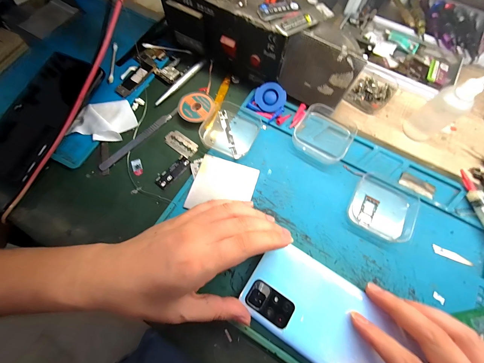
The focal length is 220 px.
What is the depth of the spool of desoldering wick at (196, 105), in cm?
28.0
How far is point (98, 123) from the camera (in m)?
0.265
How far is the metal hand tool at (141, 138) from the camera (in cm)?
26.9
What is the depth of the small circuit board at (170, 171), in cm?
25.3
